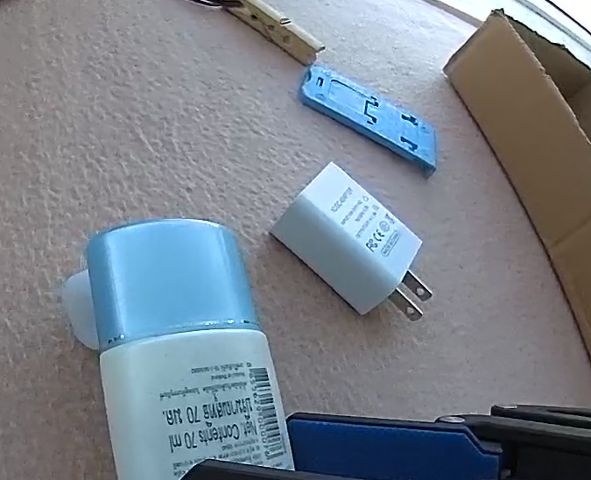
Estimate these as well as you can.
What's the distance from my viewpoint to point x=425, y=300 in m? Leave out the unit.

0.206

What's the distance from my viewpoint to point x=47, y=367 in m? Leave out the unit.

0.132

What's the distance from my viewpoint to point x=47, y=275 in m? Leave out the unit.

0.147

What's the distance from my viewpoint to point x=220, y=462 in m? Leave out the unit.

0.094

